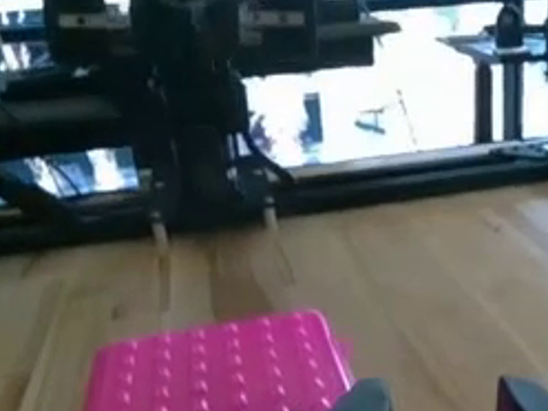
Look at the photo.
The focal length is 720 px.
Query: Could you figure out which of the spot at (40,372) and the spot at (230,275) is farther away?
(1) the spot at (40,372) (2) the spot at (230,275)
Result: 2
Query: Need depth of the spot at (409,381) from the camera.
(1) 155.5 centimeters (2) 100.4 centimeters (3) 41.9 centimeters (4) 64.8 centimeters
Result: 3
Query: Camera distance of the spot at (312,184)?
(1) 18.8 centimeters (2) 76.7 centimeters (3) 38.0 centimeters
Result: 2
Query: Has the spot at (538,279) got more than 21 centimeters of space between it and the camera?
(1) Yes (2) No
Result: 1
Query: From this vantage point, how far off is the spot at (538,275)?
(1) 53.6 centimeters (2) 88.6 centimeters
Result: 1
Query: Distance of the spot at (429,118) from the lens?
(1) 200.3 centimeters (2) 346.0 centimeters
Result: 2
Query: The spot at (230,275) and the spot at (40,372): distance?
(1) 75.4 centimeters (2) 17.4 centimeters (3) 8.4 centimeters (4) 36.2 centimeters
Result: 2
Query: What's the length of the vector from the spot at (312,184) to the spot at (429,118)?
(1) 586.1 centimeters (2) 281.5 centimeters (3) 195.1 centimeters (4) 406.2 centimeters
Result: 2
